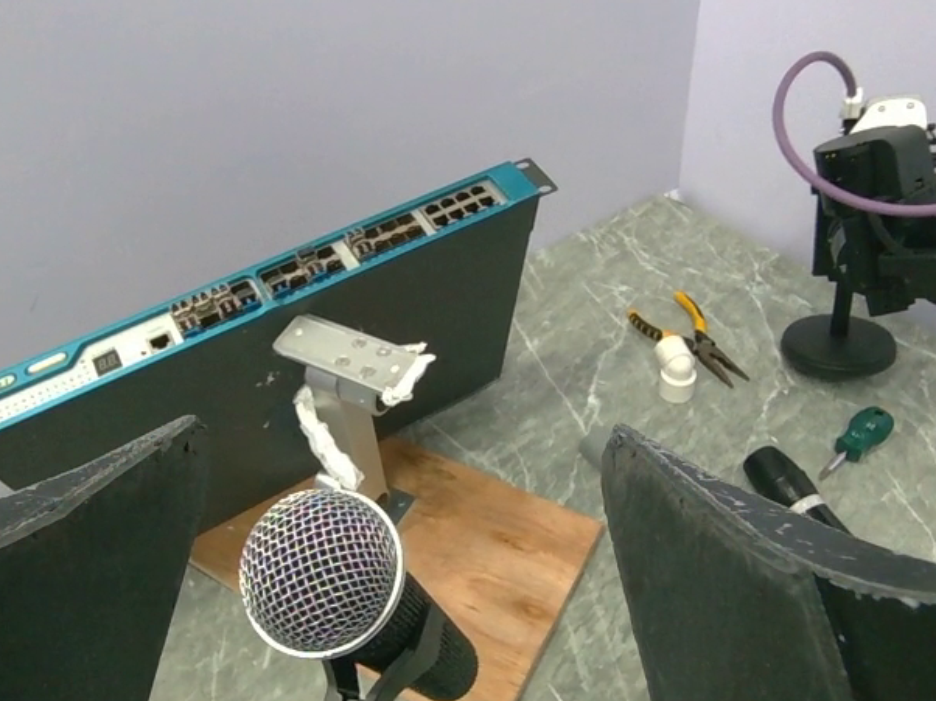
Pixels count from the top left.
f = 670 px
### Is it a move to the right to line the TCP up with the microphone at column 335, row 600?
No

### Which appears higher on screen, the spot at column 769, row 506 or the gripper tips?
The gripper tips

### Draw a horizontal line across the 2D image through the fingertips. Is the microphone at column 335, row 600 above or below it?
Below

